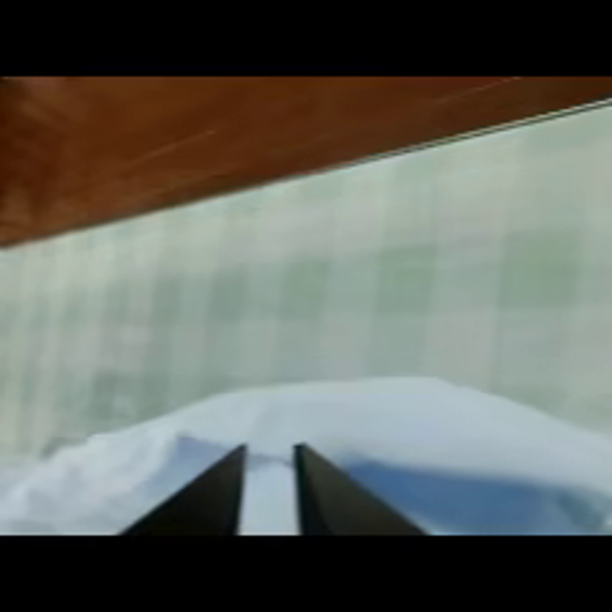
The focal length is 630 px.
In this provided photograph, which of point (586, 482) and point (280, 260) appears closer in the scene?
point (586, 482)

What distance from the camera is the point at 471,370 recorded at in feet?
1.08

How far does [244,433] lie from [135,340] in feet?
0.52

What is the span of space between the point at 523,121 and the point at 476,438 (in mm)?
168

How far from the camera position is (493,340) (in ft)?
1.06

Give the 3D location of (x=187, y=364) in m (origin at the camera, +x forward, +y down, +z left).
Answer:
(0.494, 0.020, 0.062)

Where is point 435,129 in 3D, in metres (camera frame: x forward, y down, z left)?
(0.365, -0.123, -0.099)

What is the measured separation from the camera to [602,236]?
295mm

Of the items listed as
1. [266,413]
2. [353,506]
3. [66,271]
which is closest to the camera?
[353,506]

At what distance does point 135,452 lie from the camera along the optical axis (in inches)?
20.53

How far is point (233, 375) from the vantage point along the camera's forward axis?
1.496ft

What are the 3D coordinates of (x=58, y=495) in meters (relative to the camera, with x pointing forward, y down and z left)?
(0.585, 0.146, 0.193)

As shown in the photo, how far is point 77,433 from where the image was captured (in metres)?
0.58

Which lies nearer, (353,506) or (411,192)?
(353,506)

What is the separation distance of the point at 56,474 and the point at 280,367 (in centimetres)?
29.0

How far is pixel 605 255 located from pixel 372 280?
0.13 metres

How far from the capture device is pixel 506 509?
0.31 metres

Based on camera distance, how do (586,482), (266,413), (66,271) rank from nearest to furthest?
(586,482) → (266,413) → (66,271)

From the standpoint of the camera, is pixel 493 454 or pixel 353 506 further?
pixel 493 454

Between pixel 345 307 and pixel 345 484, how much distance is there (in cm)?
24.3

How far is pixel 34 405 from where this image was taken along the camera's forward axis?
0.65 m

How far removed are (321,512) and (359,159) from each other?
0.30 metres

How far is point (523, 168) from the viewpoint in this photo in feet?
1.07
